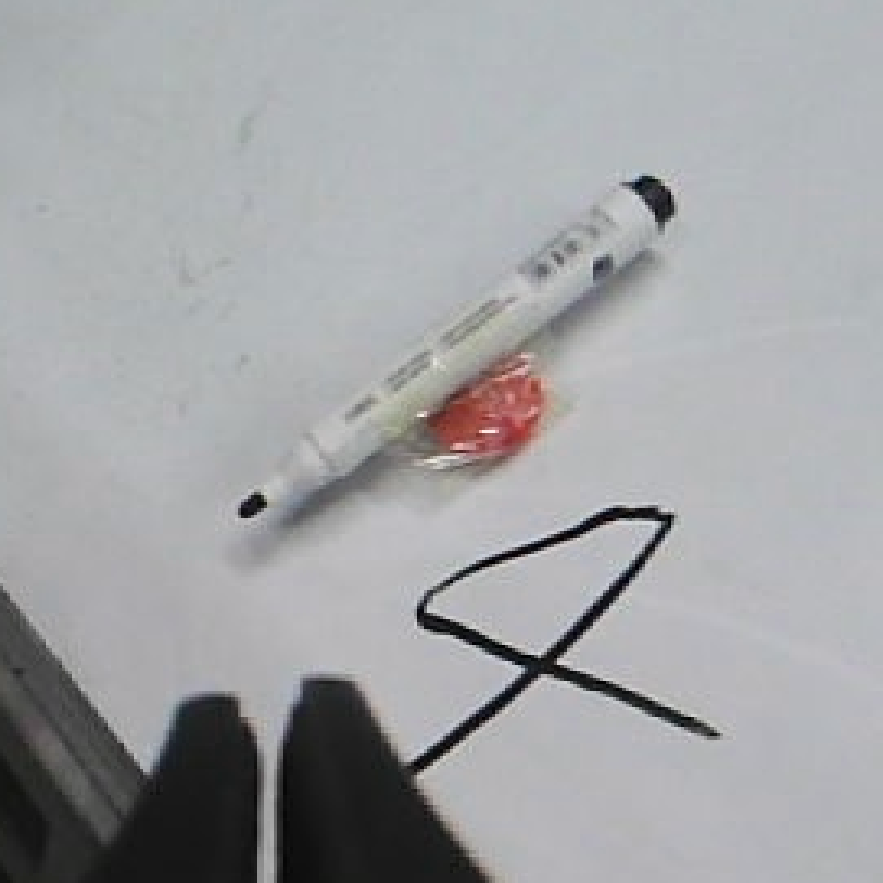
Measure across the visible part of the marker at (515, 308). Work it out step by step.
Physical size ~ 13.6 cm
Endpoints: (246, 516), (669, 190)
Size in pixels = sqrt((669 - 246)**2 + (516 - 190)**2) = 534 px
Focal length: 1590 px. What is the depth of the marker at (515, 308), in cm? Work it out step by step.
Distance = focal length * physical size / size in pixels = 1590 * 13.6 / 534 = 40.5 cm
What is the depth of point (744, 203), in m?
0.404
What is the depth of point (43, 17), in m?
0.567
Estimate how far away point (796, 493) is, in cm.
35.8
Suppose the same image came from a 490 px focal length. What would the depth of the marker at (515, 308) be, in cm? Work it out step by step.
Distance = focal length * physical size / size in pixels = 490 * 13.6 / 534 = 12.5 cm
